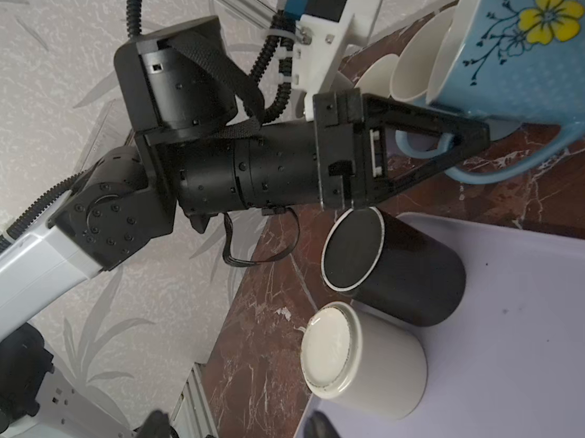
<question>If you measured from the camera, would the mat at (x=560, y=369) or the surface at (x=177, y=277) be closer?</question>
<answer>the mat at (x=560, y=369)</answer>
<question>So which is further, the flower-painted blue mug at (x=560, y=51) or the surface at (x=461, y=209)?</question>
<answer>the surface at (x=461, y=209)</answer>
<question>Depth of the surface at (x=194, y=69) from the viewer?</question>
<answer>21.1 cm</answer>
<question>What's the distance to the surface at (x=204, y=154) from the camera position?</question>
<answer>24.4 cm</answer>
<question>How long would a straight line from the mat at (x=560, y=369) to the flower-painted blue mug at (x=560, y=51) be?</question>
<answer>18.7 cm</answer>
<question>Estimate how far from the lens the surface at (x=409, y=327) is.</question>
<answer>37.7 cm</answer>
